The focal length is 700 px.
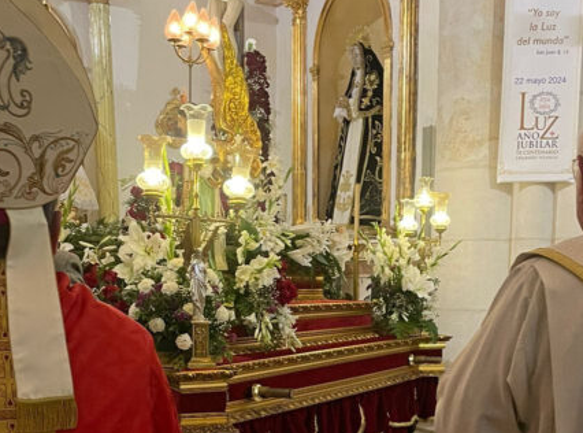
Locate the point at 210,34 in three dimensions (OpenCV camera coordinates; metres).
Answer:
(-0.64, -1.43, 5.51)

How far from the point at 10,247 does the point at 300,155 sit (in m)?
7.98

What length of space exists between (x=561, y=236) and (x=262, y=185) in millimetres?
2497

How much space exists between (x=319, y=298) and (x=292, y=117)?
16.6 feet

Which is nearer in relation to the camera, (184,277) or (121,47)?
(184,277)

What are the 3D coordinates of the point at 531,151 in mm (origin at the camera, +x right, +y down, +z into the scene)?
(1857, -503, 5375)

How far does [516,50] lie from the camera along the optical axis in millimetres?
5382

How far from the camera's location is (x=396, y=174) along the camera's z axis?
25.0 ft

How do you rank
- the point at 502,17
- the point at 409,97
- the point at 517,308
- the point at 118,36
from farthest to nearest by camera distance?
1. the point at 118,36
2. the point at 409,97
3. the point at 502,17
4. the point at 517,308

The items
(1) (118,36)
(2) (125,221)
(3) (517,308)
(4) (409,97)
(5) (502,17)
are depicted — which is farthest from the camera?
(1) (118,36)

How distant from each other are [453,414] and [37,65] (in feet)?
3.78

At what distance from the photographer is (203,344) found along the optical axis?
3280 mm

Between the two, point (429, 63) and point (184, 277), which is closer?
point (184, 277)

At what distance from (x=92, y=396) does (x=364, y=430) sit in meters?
3.33

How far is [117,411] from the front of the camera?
56.7 inches

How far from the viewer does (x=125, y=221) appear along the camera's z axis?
4.13m

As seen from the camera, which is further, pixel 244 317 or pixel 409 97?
pixel 409 97

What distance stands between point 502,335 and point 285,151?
8652 millimetres

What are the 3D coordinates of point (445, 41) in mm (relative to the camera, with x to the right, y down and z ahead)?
(1284, -1455, 5788)

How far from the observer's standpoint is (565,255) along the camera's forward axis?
1.51m

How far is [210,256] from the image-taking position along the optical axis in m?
3.76

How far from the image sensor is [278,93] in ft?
34.3

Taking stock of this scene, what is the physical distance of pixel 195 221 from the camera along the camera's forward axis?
3.43 m
